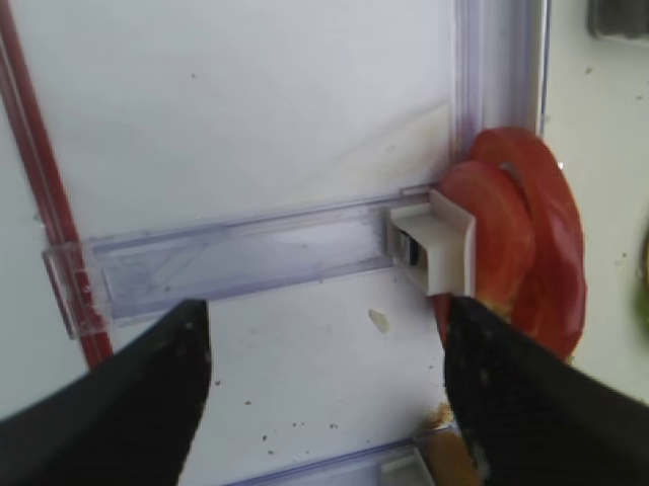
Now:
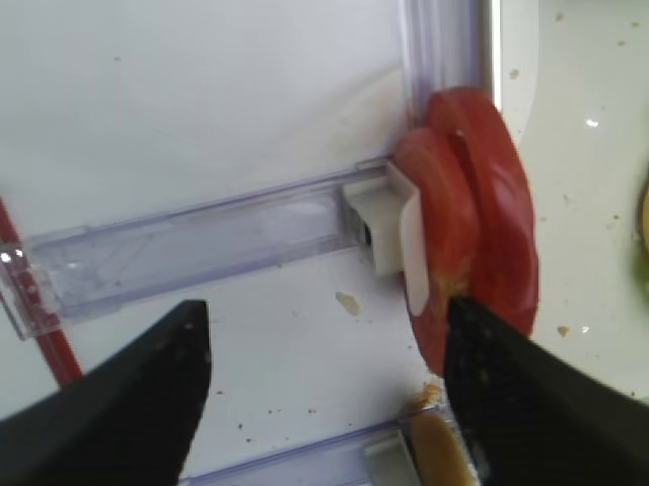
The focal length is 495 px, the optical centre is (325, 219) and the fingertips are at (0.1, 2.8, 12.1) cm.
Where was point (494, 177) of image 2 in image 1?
[549, 209]
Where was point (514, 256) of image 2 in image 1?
[564, 284]
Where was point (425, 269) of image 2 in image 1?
[473, 290]
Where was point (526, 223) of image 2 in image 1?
[577, 254]
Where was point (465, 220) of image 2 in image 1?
[525, 245]
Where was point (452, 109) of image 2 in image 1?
[506, 145]
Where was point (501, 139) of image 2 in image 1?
[555, 175]
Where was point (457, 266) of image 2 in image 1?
[509, 288]
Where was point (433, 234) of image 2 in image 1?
[484, 257]
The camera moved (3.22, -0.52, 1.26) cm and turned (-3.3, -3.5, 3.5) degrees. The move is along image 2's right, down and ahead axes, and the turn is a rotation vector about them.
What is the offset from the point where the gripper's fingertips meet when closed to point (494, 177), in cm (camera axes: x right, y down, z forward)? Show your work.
Match in image 1: (549, 209)
Lens distortion: small
Without the rotation = (549, 209) rotated by (3.3, 3.5, -3.5) degrees = (585, 165)
Parallax in x = 585 - 494 = 91 px
Pixels from centre = 585 - 325 = 260 px
Depth = (focal length * move right - pixels from centre * move ahead) / parallax = (495 * 3.22 - 260 * 1.26) / 91 = (1593.9 - 327.6) / 91 = 1266.3 / 91 = 13.9 cm
Right of the camera = (x - centre x) * depth / focal length = (494 - 325) * 13.9 / 495 = 4.7 cm
Down from the camera = (y - centre y) * depth / focal length = (177 - 219) * 13.9 / 495 = -1.2 cm
Offset = (right, down, depth) - fingertips = (4.7, -1.2, 13.9) - (0.1, 2.8, 12.1) = (4.6, -4.0, 1.8) cm
If I closed now, would that point be between the fingertips? no
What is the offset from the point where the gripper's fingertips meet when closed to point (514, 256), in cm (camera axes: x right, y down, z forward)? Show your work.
Match in image 1: (564, 284)
Lens distortion: small
Without the rotation = (564, 284) rotated by (3.3, 3.5, -3.5) degrees = (604, 241)
Parallax in x = 604 - 514 = 90 px
Pixels from centre = 604 - 325 = 279 px
Depth = (focal length * move right - pixels from centre * move ahead) / parallax = (495 * 3.22 - 279 * 1.26) / 90 = (1593.9 - 351.54) / 90 = 1242.36 / 90 = 13.8 cm
Right of the camera = (x - centre x) * depth / focal length = (514 - 325) * 13.8 / 495 = 5.3 cm
Down from the camera = (y - centre y) * depth / focal length = (256 - 219) * 13.8 / 495 = 1.0 cm
Offset = (right, down, depth) - fingertips = (5.3, 1.0, 13.8) - (0.1, 2.8, 12.1) = (5.2, -1.8, 1.7) cm
If I closed now, would that point be between the fingertips? no
